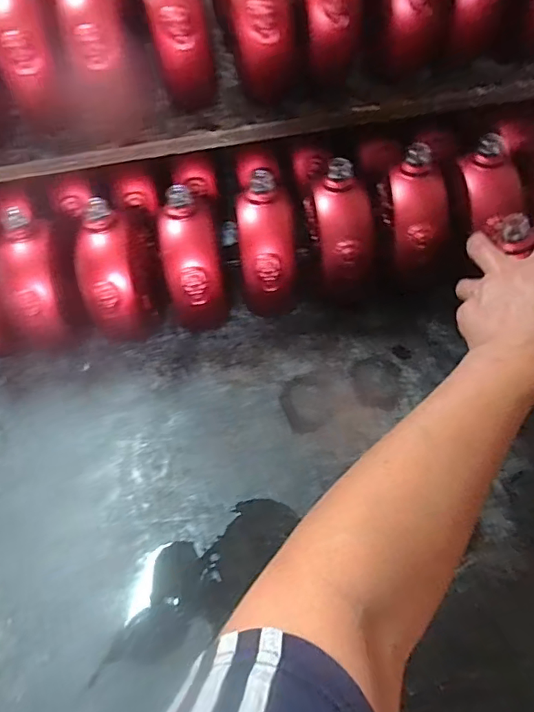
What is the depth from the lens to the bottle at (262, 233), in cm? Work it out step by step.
Opposite edges: (260, 168), (273, 312)
Physical span across the line of sight ≈ 14.7 cm
Span in the image = √((273 − 260)² + (312 − 168)²) = 145 px
Focal length ≈ 510 px
Distance from the camera = focal length × physical span ÷ span in the image = 510 × 14.7 ÷ 145 = 51.7 cm
